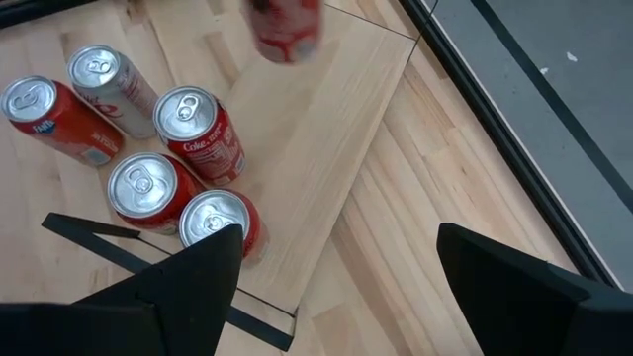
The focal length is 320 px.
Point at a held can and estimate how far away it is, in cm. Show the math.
Position in the image: (287, 24)
Endpoints: (251, 32), (320, 32)
Span in pixels = 320 - 251 = 69 px
Actual span ≈ 5.7 cm
Depth = focal length * actual span / span in pixels = 320 * 5.7 / 69 = 26.4 cm
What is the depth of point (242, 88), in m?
0.43
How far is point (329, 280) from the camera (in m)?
0.40
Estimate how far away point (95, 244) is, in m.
0.23
